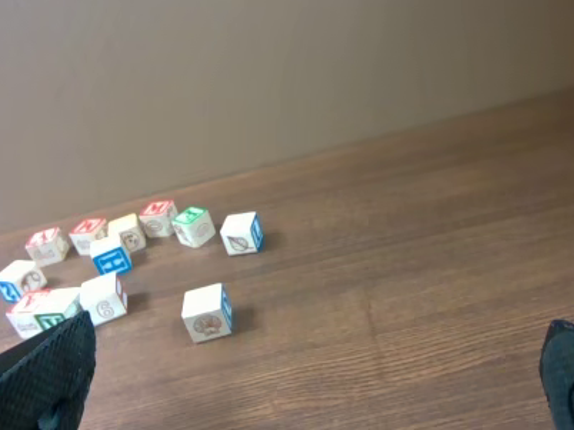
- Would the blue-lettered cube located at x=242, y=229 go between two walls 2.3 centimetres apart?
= No
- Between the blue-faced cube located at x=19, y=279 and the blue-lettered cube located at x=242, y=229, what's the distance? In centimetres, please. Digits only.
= 22.9
